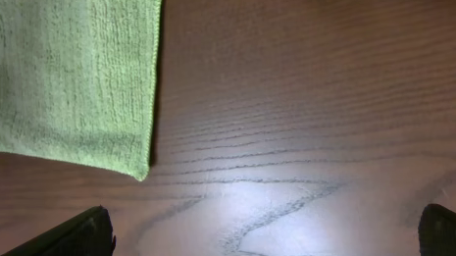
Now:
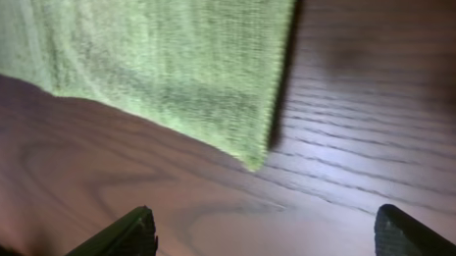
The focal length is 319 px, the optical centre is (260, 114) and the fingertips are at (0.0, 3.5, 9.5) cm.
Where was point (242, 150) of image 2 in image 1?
[134, 169]
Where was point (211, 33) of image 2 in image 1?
[111, 100]
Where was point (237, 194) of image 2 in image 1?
[167, 202]
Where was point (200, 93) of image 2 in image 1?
[104, 137]
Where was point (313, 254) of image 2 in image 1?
[224, 223]
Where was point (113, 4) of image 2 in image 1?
[37, 86]
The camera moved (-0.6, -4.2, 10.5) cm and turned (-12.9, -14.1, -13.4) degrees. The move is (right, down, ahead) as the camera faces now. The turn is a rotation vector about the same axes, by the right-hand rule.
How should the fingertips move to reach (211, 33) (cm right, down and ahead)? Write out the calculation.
Match in image 1: (111, 100)
Lens distortion: too large to triangulate
Depth by eye ≈ 15.1 cm
Right of the camera = (x - centre x) × depth / focal length = (211 - 260) × 15.1 / 319 = -2.3 cm
Down from the camera = (y - centre y) × depth / focal length = (33 - 114) × 15.1 / 319 = -3.8 cm
From the fingertips = (right, down, depth) - fingertips = (-2.3, -3.8, 15.1) - (0.0, 3.5, 9.5) = (-2.3, -7.3, 5.6) cm
Between the fingers? no
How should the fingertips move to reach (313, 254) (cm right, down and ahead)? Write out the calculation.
Match in image 1: (224, 223)
Lens distortion: small
Without the rotation = (224, 223) rotated by (12.9, 14.1, 13.4) degrees = (287, 146)
Shift in y = 146 - 254 = -108 px
Pixels from centre = 146 - 114 = 32 px
Depth = (focal length × move down - pixels from centre × move ahead) / shift = (319 × (-4.2) - 32 × 10.5) / (-108) = (-1339.8 - 336) / (-108) = -1675.8 / (-108) = 15.5 cm
Right of the camera = (x - centre x) × depth / focal length = (313 - 260) × 15.5 / 319 = 2.6 cm
Down from the camera = (y - centre y) × depth / focal length = (254 - 114) × 15.5 / 319 = 6.8 cm
From the fingertips = (right, down, depth) - fingertips = (2.6, 6.8, 15.5) - (0.0, 3.5, 9.5) = (2.6, 3.3, 6.0) cm
Between the fingers? no
